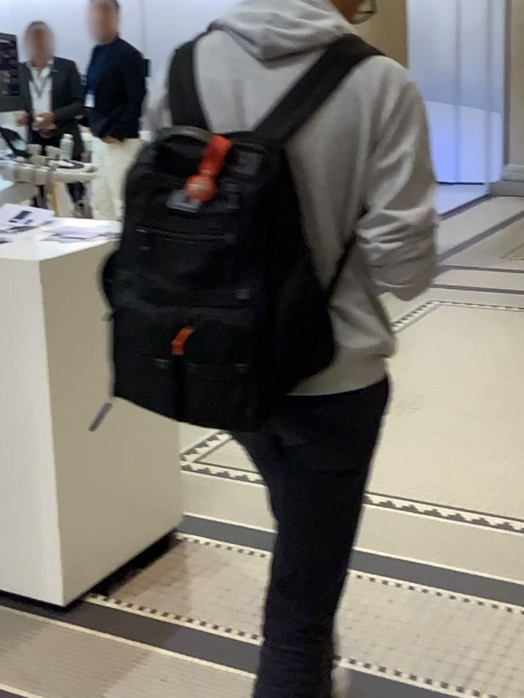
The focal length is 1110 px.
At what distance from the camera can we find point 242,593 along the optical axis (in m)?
3.22

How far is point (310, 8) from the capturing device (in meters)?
1.79

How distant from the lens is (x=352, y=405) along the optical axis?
1839mm

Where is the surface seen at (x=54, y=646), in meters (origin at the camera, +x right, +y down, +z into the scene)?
(-0.54, 0.77, 2.94)

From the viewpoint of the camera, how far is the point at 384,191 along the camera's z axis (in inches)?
67.5

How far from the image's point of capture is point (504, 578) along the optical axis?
3213mm

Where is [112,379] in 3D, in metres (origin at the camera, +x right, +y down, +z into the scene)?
(-0.23, 0.05, 1.74)

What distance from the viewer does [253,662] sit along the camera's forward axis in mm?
2659

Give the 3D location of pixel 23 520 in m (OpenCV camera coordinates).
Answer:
(-0.66, 0.47, 3.11)

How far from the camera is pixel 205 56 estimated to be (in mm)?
1778

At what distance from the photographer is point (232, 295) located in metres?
1.64

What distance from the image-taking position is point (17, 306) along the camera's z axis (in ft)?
9.65
